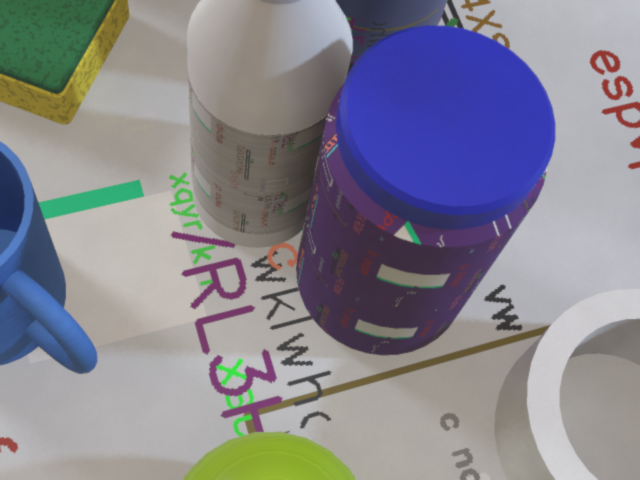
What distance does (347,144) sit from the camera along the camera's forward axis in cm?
31.0

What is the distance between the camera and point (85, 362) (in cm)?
36.3

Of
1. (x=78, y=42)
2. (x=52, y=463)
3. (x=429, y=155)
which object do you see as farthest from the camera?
(x=78, y=42)

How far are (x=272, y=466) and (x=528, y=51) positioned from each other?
27.4 cm

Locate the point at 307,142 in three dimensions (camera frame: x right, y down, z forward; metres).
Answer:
(-0.005, -0.037, 0.369)

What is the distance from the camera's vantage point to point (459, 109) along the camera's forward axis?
31.8 cm

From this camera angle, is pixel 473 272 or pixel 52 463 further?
pixel 52 463

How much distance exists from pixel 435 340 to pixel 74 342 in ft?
0.540

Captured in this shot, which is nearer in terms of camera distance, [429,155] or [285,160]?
[429,155]

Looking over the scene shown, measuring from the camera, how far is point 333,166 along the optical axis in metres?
0.326

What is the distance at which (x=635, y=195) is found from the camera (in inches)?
18.91

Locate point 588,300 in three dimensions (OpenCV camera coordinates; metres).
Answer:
(0.110, 0.025, 0.402)

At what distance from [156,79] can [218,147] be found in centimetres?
12.1

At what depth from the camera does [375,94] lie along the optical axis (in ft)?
1.039

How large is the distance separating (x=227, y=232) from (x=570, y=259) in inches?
6.38

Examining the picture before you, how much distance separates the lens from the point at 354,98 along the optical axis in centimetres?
31.5

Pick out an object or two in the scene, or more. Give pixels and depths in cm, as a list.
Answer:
- mug (39, 266): 37.2 cm

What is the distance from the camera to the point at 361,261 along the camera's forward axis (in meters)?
0.348
